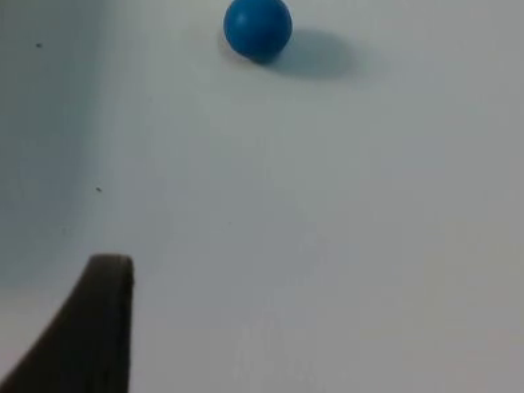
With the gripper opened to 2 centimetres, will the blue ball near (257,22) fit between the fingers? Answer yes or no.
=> No
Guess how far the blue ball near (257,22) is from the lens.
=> It's about 48.2 centimetres away.
